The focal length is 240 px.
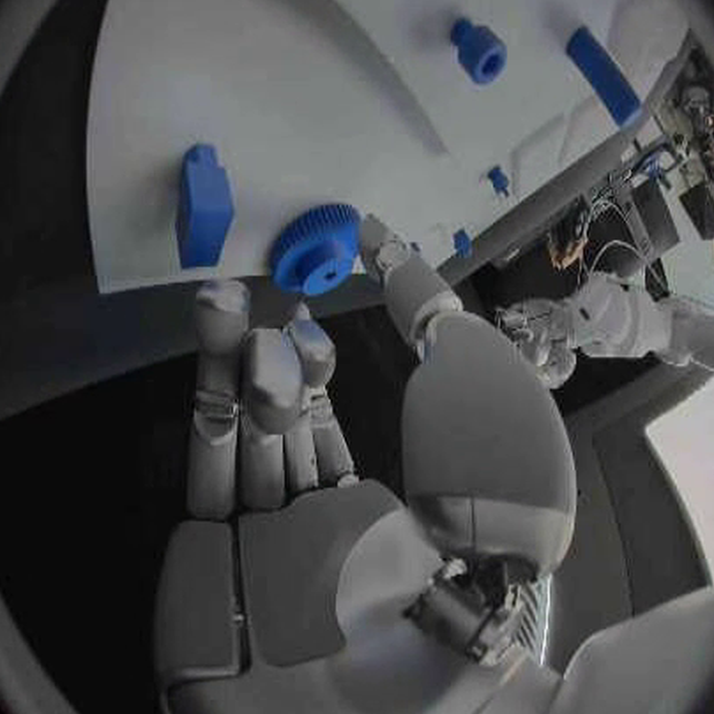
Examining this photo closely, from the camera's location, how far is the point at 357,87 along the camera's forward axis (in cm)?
6.1

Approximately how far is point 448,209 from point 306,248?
0.459 ft

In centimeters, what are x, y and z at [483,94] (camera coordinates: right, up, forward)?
(6.0, 9.9, 7.6)

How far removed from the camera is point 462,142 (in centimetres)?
10.6

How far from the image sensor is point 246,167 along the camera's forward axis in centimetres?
7.0

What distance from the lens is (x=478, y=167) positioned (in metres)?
0.14

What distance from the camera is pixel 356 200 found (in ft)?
0.40

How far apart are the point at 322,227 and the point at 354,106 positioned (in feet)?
0.16

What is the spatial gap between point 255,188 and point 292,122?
0.088 ft

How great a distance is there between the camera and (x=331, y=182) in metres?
0.10

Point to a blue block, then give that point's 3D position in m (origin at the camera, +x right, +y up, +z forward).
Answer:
[204, 207], at (-0.039, 0.030, 0.048)

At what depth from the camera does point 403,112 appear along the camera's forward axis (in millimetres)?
78

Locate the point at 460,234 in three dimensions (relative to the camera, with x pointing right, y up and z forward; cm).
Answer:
(12.1, 11.4, 24.7)

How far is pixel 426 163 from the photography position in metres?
0.12

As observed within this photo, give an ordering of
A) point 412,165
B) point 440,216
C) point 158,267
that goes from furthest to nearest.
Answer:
point 440,216 → point 412,165 → point 158,267

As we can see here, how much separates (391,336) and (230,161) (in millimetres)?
886

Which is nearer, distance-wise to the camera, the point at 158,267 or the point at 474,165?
the point at 158,267
